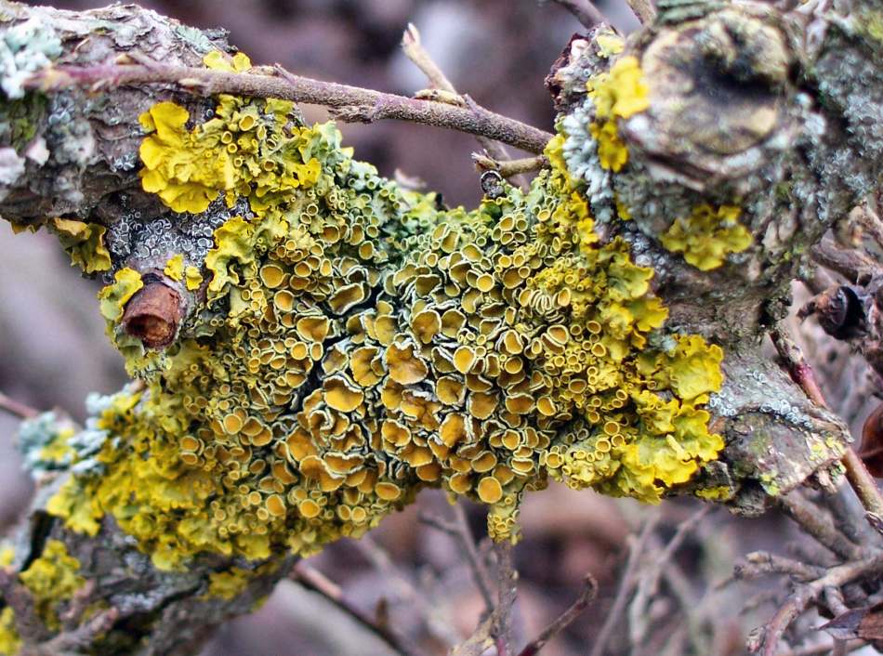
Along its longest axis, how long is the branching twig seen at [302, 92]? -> roughly 2.2 inches
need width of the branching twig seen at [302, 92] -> roughly 0.1 inches
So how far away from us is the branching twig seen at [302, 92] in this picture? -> roughly 5.2 inches
